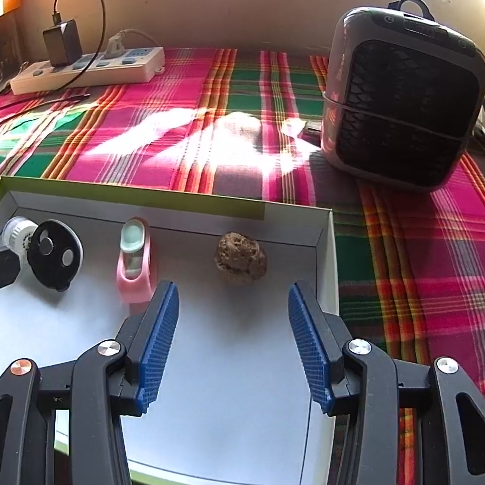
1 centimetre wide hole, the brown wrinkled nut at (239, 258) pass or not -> No
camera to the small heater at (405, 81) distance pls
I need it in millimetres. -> Approx. 161 millimetres
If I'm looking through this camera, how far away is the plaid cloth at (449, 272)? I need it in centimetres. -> Approx. 17.5 centimetres
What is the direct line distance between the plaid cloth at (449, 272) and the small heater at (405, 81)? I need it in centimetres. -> Approx. 13.5 centimetres
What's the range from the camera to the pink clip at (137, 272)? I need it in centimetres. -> Approx. 15.6 centimetres
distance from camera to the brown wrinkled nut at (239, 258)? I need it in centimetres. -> Approx. 15.3 centimetres
